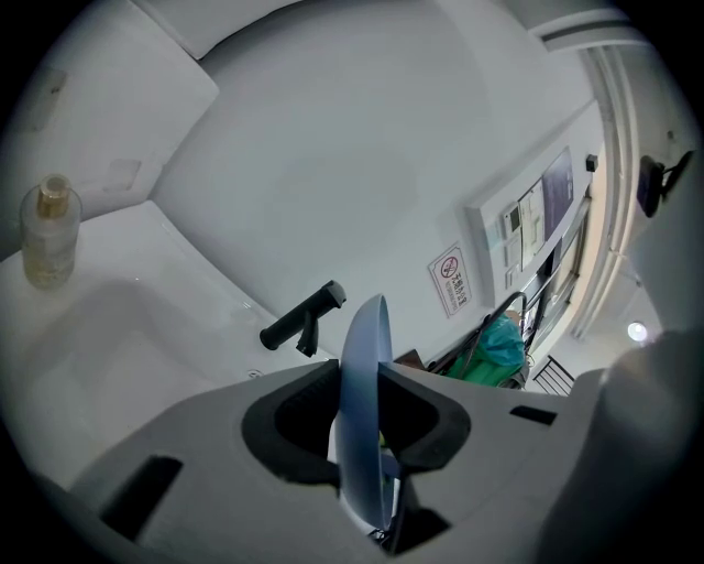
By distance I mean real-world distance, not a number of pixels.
what is distance between the spot at pixel (356, 259) and the spot at pixel (406, 348)
Tell me briefly.
Roughly 0.387 meters in a straight line.
Would the spot at pixel (338, 275) be more than 0.21 meters from the camera in this shot? Return a boolean.
True
Which one is closer up, the spot at pixel (362, 379) or the spot at pixel (317, 235)? Tell me briefly.
Looks like the spot at pixel (362, 379).
Is the spot at pixel (356, 259) farther from the camera than the spot at pixel (399, 383), or is it the other way around? Answer in a sentence.
My answer is the spot at pixel (356, 259).
What is the distance between the camera and the spot at pixel (406, 348)? Tell me briefly.
Maybe 0.550 meters.
Given 0.12 meters, is the spot at pixel (231, 273) nearer the camera than that? Return a boolean.
False
How far do you reckon the spot at pixel (362, 379) is from the spot at pixel (399, 383)? Tell me briefly.
Just about 0.028 meters.
